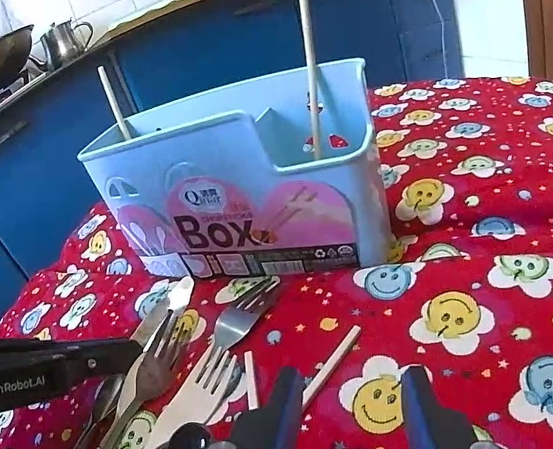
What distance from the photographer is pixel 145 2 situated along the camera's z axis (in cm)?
112.8

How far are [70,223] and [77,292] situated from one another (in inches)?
19.73

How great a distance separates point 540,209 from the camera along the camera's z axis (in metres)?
0.217

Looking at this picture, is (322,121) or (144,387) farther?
(322,121)

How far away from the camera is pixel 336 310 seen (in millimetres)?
201

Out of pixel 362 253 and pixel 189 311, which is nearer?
pixel 362 253

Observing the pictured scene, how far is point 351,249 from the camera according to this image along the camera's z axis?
224mm

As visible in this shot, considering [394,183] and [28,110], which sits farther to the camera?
[28,110]

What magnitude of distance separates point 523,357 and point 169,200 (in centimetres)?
20.9

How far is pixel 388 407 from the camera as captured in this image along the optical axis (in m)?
0.146

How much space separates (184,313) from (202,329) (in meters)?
0.025

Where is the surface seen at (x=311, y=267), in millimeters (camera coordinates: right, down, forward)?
(21, 26, 238)

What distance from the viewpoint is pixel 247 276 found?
25.8 centimetres

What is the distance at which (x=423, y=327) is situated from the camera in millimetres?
172

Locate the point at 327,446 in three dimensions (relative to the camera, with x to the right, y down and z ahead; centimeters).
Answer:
(1.8, 9.0, 14.1)

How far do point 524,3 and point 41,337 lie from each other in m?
1.565

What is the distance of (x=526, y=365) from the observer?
13.4cm
